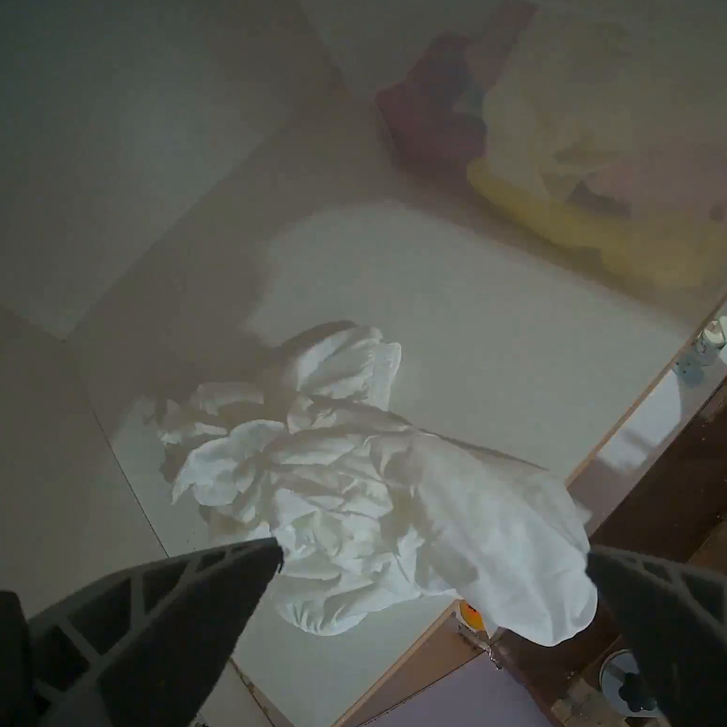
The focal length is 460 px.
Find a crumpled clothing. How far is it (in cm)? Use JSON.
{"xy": [355, 496], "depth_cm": 26.0}
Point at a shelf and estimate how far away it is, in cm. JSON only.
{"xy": [486, 346], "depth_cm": 33.5}
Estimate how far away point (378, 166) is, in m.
0.443
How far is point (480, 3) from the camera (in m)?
0.202
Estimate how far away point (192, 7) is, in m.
0.368
